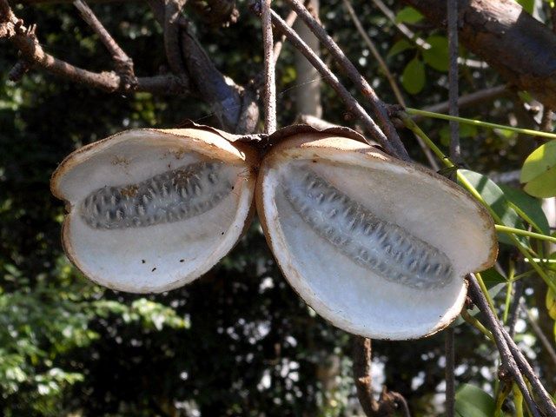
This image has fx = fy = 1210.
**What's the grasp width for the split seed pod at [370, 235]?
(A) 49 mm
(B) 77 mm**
B

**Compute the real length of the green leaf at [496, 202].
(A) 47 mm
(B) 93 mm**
A

